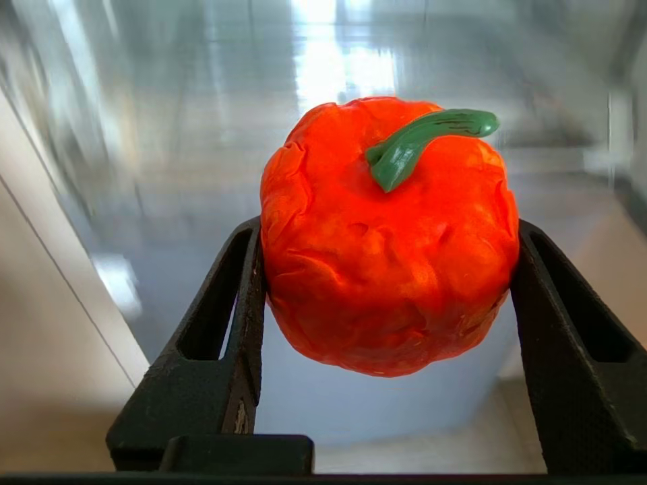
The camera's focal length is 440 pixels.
please estimate depth for the surface at (349,388)
Roughly 759 millimeters from the viewpoint.
please estimate depth for the surface at (286,389)
Roughly 734 millimeters from the viewpoint.
please estimate depth for the surface at (82,197)
Roughly 420 millimeters from the viewpoint.
